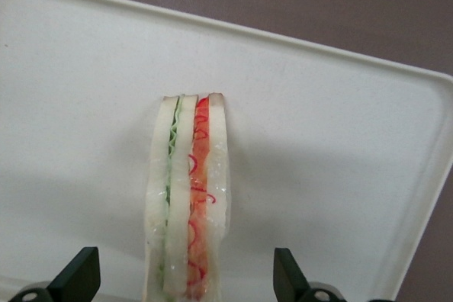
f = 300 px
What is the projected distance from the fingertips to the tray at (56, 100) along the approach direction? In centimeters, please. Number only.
8.1

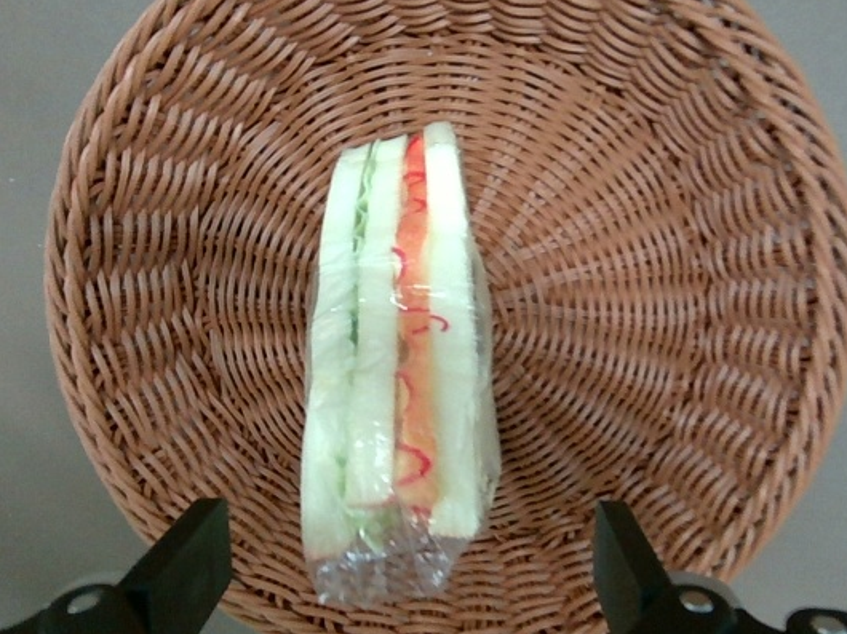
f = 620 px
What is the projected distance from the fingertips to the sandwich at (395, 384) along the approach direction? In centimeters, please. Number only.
1.5

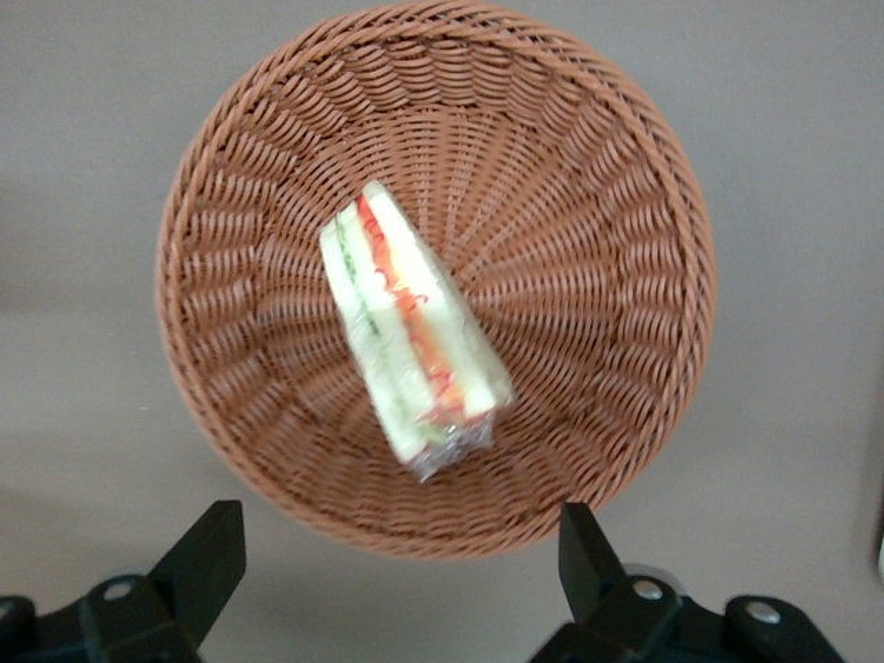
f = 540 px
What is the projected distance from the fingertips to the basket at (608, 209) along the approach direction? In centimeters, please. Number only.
15.9

